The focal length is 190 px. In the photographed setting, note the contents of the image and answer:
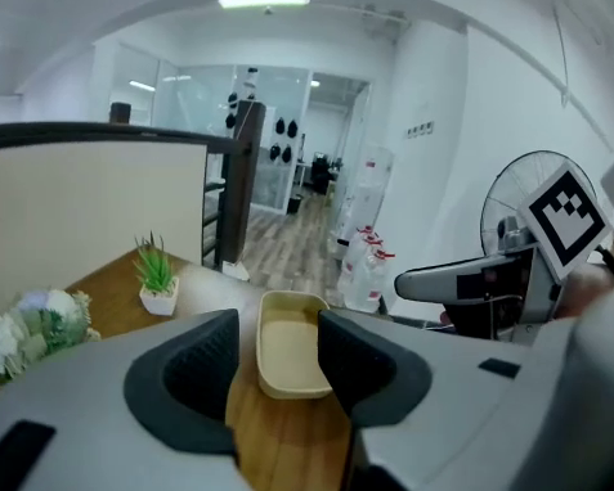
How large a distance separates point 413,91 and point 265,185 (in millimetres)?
2413

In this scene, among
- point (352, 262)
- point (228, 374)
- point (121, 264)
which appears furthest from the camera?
point (352, 262)

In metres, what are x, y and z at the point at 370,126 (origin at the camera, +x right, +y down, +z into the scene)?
(0.957, -1.663, 2.439)

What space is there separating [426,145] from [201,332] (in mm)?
1738

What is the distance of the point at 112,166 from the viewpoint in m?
0.232

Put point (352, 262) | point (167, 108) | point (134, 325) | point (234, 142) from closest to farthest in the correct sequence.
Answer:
1. point (134, 325)
2. point (234, 142)
3. point (352, 262)
4. point (167, 108)

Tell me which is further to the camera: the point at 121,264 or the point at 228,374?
the point at 121,264

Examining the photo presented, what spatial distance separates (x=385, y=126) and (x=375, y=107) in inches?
13.69

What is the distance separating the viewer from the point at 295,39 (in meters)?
1.925

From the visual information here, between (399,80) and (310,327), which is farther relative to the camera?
(399,80)

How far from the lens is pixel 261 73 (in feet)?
7.315

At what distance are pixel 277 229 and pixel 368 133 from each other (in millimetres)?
1908

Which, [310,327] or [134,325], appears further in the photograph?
[310,327]

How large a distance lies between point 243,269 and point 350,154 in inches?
103.97

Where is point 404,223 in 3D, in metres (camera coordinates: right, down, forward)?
(0.803, -0.167, 1.533)

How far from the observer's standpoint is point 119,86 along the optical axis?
140.9cm

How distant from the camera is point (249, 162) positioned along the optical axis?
3.516 feet

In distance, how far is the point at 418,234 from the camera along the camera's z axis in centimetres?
129.5

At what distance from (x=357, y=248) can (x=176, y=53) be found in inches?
165.20

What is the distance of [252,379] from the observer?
22.6 cm

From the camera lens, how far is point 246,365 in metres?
0.240

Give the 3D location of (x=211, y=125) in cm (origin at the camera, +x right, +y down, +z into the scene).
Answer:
(-155.8, -200.1, 258.8)

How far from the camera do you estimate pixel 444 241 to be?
1158 mm
